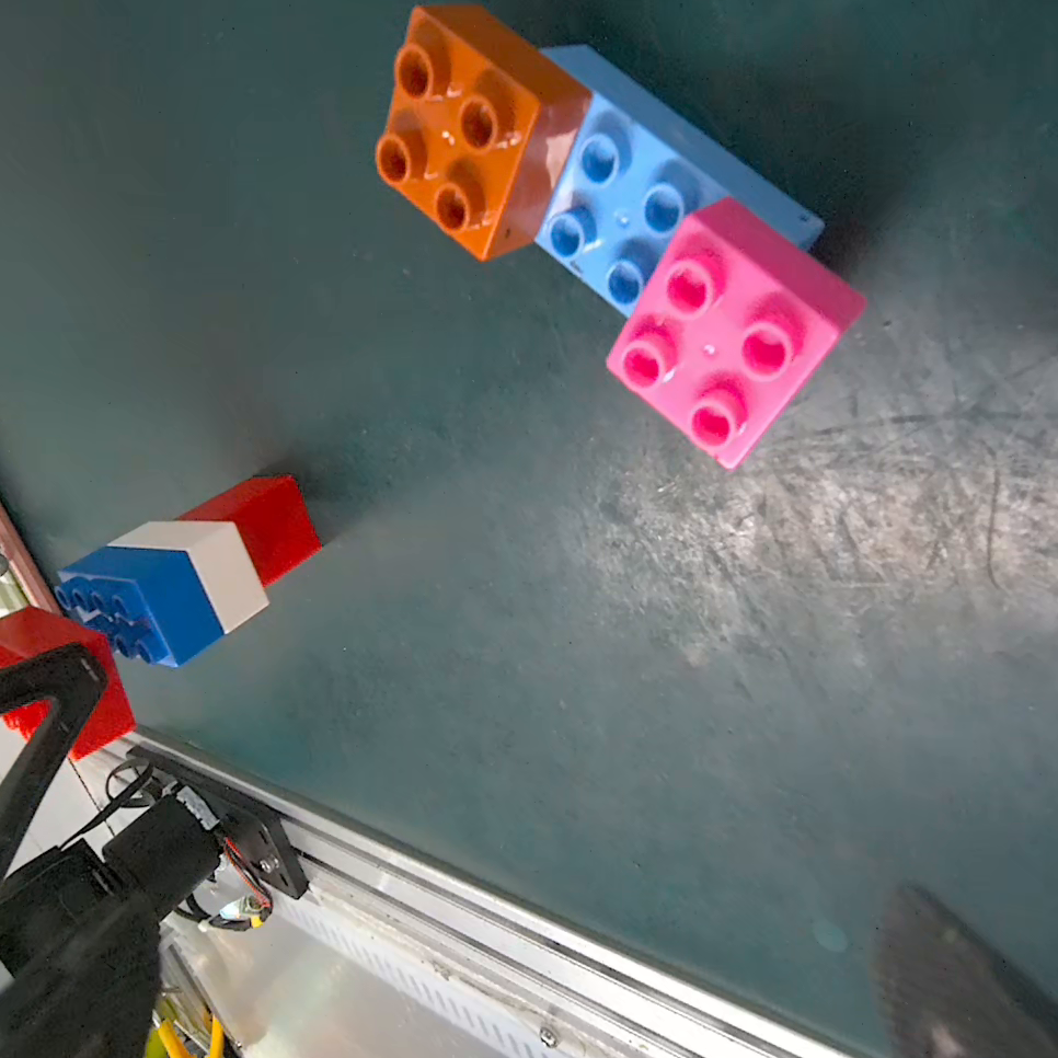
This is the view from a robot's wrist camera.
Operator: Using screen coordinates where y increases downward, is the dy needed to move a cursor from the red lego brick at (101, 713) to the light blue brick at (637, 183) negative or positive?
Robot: Negative
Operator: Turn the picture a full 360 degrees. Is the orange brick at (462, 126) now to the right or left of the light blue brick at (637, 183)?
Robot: Left
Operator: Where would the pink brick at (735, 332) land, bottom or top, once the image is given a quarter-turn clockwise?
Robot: Bottom
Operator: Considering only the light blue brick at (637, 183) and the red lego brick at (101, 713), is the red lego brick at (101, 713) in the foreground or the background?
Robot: The background
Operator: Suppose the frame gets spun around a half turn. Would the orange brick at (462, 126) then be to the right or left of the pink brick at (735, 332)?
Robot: Right
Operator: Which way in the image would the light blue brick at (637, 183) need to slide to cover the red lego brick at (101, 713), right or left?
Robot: Left
